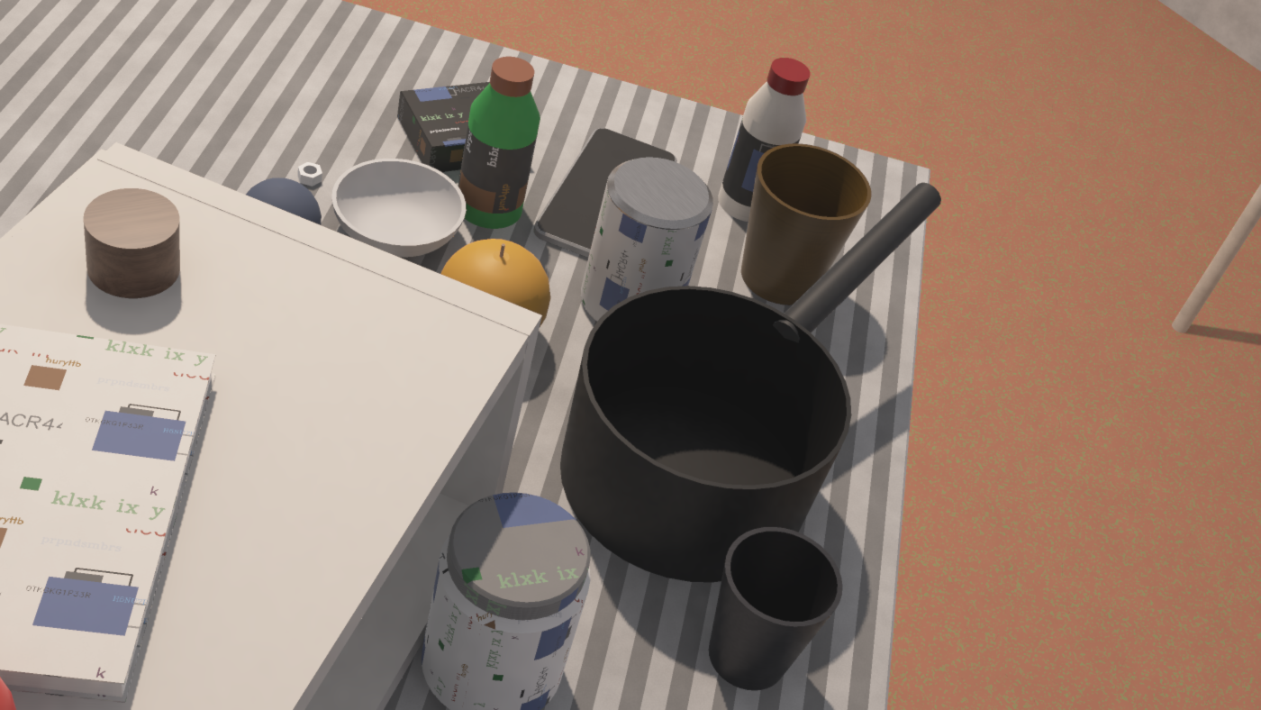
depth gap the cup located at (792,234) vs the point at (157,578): 419 mm.
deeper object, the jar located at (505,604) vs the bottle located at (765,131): The bottle.
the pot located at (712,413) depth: 1036 mm.
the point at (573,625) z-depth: 798 mm.
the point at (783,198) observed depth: 1143 mm.
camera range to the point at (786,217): 1068 mm.
